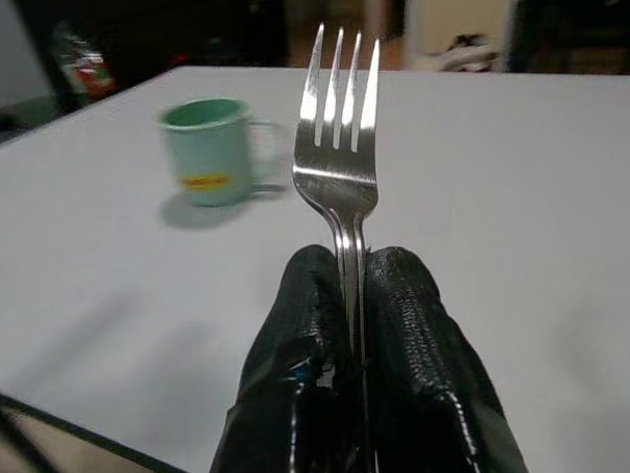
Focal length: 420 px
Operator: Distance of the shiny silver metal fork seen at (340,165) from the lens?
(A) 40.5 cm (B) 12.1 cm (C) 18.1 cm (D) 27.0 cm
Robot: (B)
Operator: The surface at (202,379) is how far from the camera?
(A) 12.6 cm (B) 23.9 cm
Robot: (B)
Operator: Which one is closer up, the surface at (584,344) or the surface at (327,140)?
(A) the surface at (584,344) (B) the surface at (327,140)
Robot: (B)
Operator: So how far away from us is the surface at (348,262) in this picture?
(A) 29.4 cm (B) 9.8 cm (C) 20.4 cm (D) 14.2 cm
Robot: (B)
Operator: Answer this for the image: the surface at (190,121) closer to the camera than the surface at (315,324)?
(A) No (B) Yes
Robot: (A)
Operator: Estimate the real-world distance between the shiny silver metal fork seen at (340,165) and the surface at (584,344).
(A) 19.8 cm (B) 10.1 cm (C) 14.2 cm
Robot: (A)
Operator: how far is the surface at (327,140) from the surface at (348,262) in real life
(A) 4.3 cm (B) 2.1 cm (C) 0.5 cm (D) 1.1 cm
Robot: (A)
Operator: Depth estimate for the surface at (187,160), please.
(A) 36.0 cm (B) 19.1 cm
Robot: (A)
